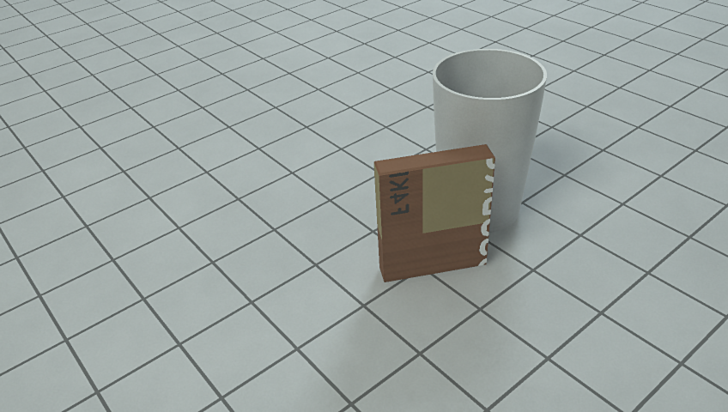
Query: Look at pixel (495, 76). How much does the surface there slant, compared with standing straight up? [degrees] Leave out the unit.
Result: 3
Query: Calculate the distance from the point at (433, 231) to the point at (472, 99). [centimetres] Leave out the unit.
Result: 6.1
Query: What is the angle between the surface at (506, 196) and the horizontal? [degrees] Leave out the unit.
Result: 86
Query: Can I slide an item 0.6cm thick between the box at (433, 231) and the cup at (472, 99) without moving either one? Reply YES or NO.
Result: YES.
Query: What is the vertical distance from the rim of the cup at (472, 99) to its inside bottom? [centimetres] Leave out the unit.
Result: 7.1
